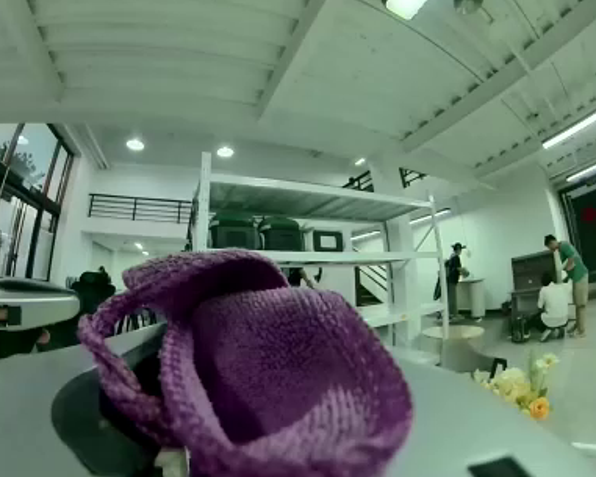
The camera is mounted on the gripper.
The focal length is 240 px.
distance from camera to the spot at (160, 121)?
160.3cm
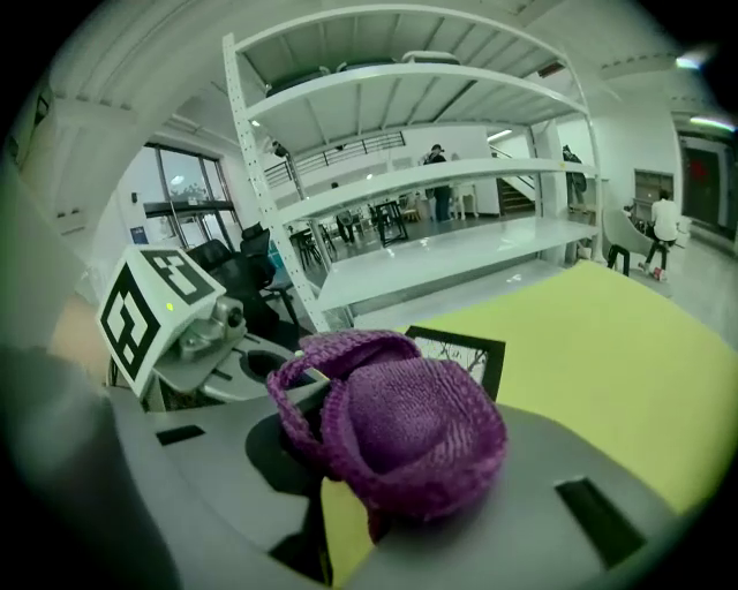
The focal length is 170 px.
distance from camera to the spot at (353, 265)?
102.3cm
